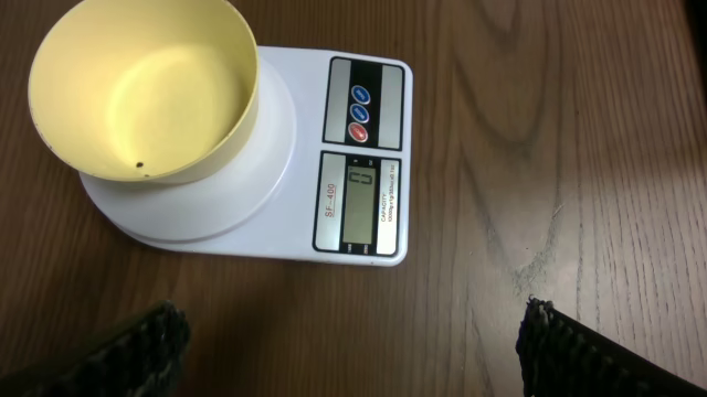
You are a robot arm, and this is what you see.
Depth-wise, along the approach, the white scale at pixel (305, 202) lies in front of the fingers by 140 mm.
In gripper coordinates, the offset from the fingertips to the yellow bowl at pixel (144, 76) is 136 mm left, 42 mm up and 169 mm forward.
To reach the white scale, the hand has to go left.
